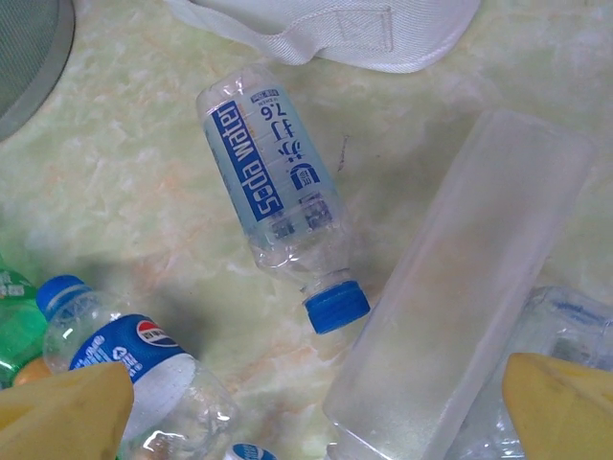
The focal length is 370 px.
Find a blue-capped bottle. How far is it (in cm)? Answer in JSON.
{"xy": [285, 200], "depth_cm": 19.4}
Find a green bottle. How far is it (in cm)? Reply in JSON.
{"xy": [22, 320], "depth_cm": 24.1}
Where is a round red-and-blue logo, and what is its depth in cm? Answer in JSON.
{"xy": [149, 333], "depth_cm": 21.6}
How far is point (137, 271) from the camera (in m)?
0.272
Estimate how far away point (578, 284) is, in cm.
20.1
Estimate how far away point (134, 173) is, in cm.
29.5
